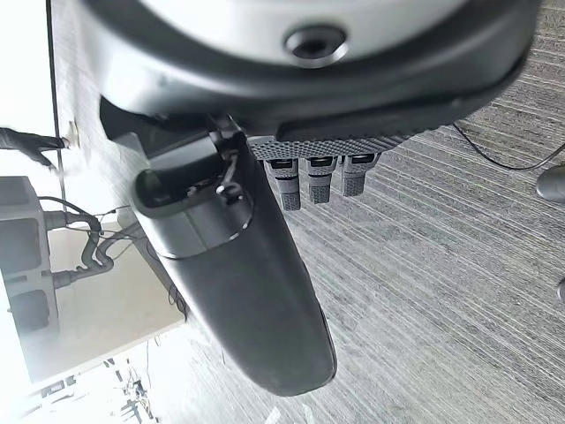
Camera-to-point at x=542, y=198 range?
Answer: 48.1cm
Tell me whether the point at x=545, y=218 is closer to the camera than the point at x=426, y=231. Return a boolean.
Answer: true
The point at x=473, y=276 or the point at x=71, y=279: which one is farther away from the camera?
Answer: the point at x=71, y=279
